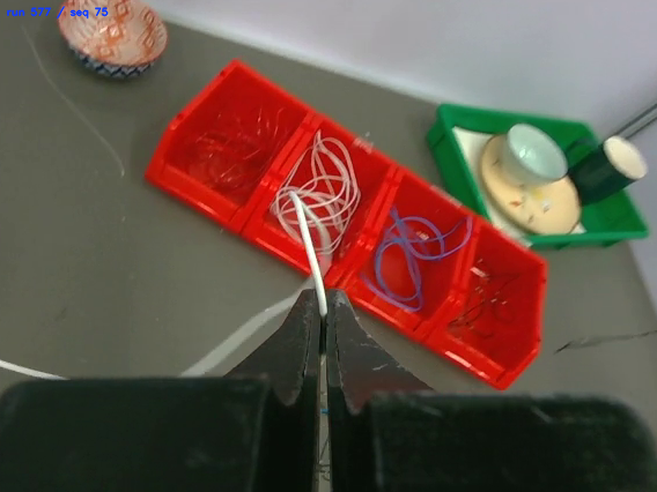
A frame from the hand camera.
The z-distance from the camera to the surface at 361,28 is 27.7 inches.
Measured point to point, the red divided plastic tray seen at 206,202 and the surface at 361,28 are 16.1 inches apart.
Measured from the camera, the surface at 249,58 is 26.3 inches away.
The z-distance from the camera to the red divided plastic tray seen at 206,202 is 19.2 inches.
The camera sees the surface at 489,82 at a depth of 32.0 inches.
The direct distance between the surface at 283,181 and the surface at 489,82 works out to 20.2 inches.
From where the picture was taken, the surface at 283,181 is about 19.8 inches away.
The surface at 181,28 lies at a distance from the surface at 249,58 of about 4.1 inches.
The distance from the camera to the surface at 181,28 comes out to 25.2 inches.
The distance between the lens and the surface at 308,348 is 3.8 inches.
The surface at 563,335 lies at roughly 26.3 inches from the camera.
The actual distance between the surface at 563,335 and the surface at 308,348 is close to 26.8 inches.
